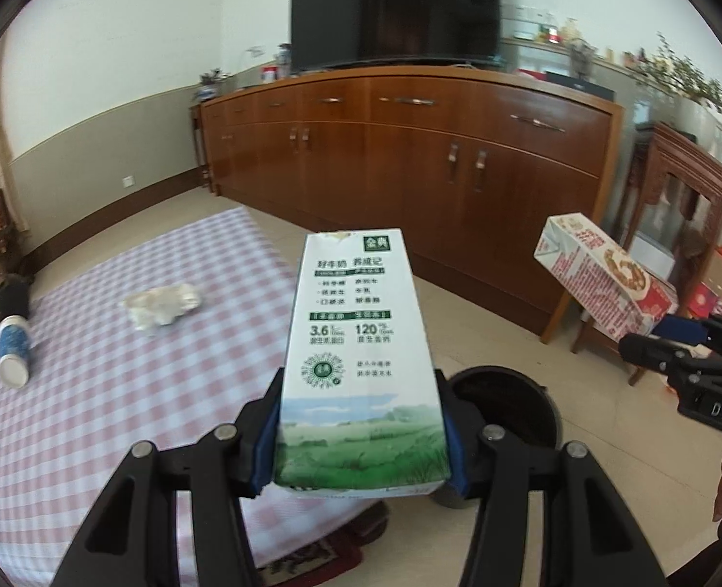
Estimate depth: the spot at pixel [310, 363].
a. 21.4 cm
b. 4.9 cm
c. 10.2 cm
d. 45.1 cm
c
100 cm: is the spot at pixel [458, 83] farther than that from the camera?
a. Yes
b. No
b
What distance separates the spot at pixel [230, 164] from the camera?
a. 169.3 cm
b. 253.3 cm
a
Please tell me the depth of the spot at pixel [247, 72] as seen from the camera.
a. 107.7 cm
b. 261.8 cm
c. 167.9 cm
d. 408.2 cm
c
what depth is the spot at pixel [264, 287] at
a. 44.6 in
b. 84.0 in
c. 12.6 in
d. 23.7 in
c
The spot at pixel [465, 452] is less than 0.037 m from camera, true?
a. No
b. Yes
a
